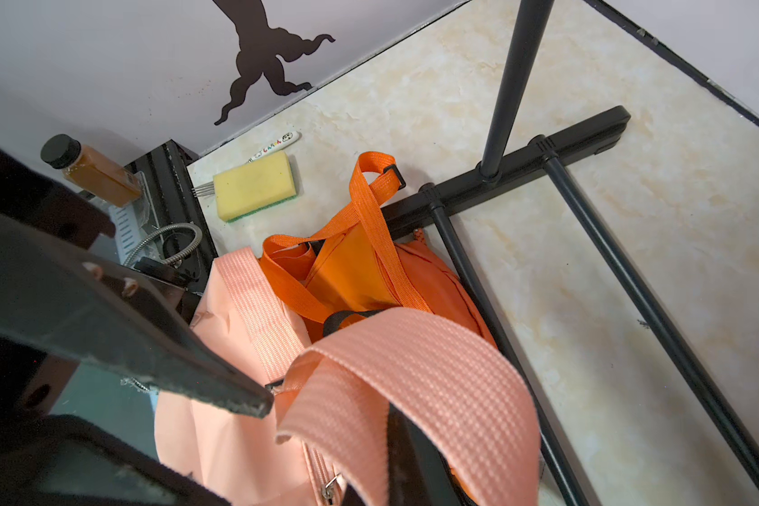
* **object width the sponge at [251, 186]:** 7.6 cm.
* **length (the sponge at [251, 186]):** 12.1 cm.
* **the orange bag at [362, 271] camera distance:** 34.3 cm.
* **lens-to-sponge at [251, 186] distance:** 44.9 cm.
